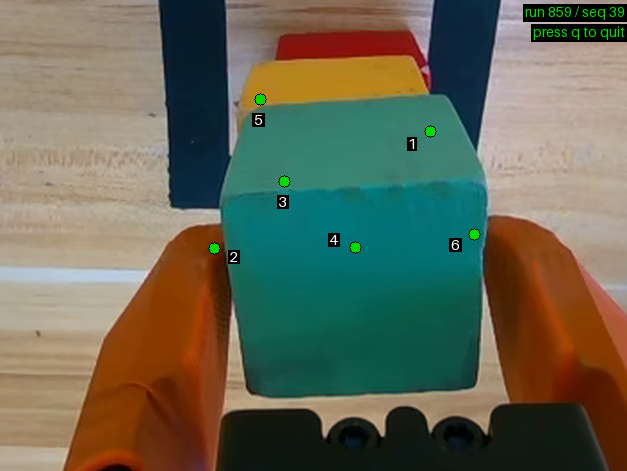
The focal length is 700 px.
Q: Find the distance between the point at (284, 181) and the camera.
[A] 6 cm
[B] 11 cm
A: [B]
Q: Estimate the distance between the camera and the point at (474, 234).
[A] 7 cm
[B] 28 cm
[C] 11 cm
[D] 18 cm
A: [C]
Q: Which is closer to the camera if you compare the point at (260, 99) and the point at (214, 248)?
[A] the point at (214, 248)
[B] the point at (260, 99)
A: [A]
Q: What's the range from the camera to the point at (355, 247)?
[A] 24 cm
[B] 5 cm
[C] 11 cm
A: [C]
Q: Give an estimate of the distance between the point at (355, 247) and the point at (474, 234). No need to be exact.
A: 2 cm
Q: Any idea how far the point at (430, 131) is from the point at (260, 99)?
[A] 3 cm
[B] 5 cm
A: [B]
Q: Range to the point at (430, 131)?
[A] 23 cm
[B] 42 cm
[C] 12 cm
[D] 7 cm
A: [C]
